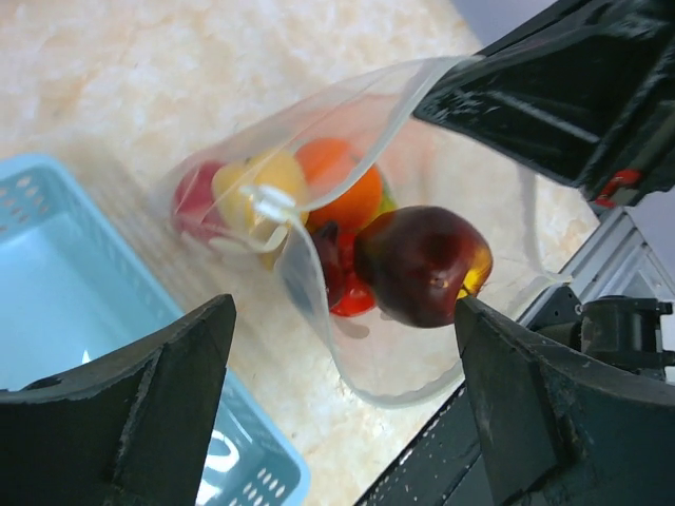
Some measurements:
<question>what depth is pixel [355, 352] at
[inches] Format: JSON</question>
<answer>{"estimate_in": 16.2}</answer>
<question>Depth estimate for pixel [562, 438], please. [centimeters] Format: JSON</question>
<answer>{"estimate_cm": 7.6}</answer>
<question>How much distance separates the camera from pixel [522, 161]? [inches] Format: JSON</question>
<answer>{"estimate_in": 7.2}</answer>
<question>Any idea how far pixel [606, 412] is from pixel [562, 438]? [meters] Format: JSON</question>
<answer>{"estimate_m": 0.016}</answer>
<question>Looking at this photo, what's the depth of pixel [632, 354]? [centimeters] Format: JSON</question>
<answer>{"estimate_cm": 37.1}</answer>
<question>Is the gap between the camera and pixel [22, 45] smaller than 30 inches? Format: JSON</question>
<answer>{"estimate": true}</answer>
